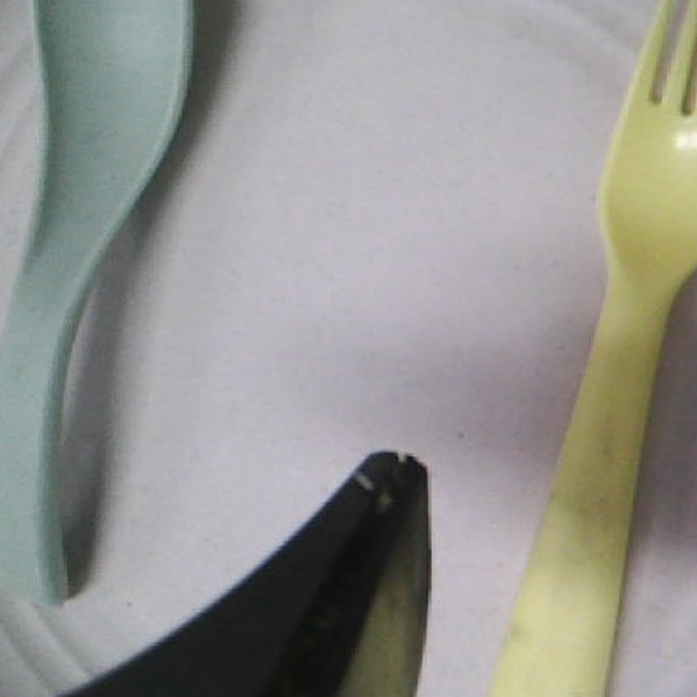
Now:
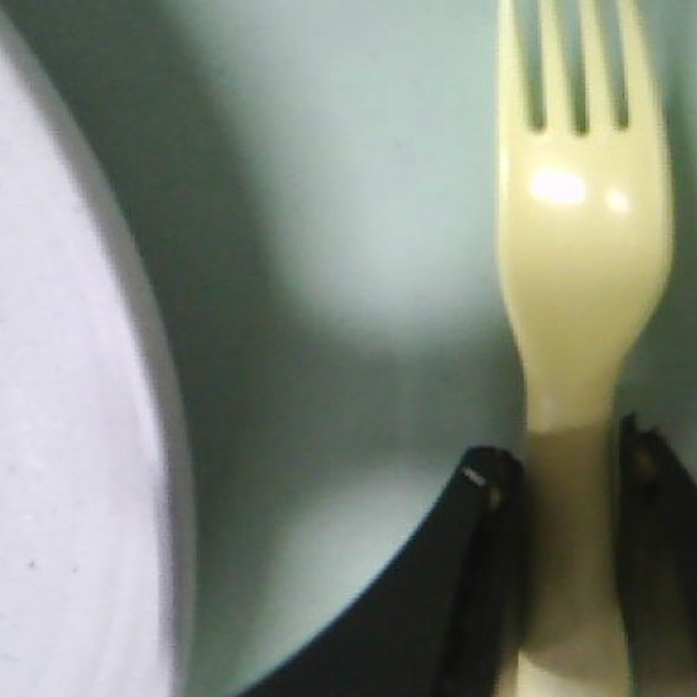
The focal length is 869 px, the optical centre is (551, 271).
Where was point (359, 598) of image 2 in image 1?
on the gripper
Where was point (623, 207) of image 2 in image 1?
moved
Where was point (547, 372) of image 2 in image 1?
moved
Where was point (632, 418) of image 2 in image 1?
moved
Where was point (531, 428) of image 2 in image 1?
moved
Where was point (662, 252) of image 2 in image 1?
moved
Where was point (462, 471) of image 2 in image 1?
on the gripper
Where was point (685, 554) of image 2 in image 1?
on the gripper
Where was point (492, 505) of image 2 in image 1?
on the gripper
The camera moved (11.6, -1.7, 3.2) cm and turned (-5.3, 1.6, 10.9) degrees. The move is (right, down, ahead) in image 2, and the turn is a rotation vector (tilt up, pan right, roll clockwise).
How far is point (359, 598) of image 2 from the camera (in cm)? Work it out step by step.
In image 1: it moves with the camera, so can't triangulate
Depth ≈ 7.8 cm
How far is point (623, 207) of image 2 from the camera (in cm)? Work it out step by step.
In image 1: it moved, so can't triangulate
Depth ≈ 11.1 cm
